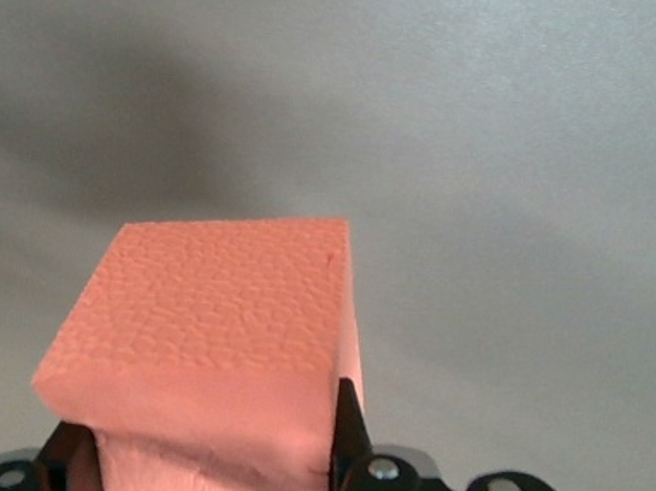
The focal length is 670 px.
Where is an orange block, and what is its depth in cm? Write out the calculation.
Position in the image: (207, 343)
Edges: (42, 397), (334, 397)
Span in the image = 334 - 42 = 292 px
Physical span ≈ 5.7 cm
Depth = focal length · physical span / span in the image = 670 · 5.7 / 292 = 13.1 cm
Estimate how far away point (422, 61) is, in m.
0.27
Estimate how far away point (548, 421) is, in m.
0.33
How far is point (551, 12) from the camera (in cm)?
26.1
